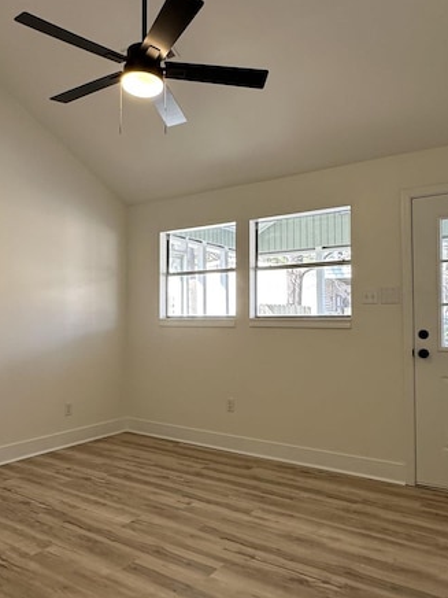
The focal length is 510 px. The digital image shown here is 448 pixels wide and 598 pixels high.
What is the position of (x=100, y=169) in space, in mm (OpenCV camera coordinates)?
(-1240, -1287, 5037)

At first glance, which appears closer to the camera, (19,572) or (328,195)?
(19,572)

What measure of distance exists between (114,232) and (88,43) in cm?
312

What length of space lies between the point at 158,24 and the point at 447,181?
2.45 meters

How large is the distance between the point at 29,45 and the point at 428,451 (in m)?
4.17

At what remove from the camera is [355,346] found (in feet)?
13.4

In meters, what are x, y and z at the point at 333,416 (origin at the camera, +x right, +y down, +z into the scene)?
(0.87, 0.94, 4.14)

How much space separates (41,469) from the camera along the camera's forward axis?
397cm

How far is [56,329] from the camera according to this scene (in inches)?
185

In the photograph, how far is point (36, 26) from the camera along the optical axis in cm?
231

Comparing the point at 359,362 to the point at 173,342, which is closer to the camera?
the point at 359,362

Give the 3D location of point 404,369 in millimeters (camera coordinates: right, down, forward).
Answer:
(1325, 525, 3844)

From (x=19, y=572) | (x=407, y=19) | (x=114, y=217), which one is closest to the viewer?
(x=19, y=572)

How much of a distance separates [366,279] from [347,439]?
127 cm

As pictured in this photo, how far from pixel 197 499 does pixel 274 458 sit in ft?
3.87

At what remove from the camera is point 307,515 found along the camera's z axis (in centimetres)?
317

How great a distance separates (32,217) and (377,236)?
2943mm

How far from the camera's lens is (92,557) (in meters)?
2.53

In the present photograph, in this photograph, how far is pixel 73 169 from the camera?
4.88 m

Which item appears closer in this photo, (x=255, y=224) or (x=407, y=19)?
(x=407, y=19)

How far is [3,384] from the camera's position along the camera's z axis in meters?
4.19

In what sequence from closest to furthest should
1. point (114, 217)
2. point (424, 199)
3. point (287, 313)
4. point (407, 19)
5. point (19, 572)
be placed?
1. point (19, 572)
2. point (407, 19)
3. point (424, 199)
4. point (287, 313)
5. point (114, 217)

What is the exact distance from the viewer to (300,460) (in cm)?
428
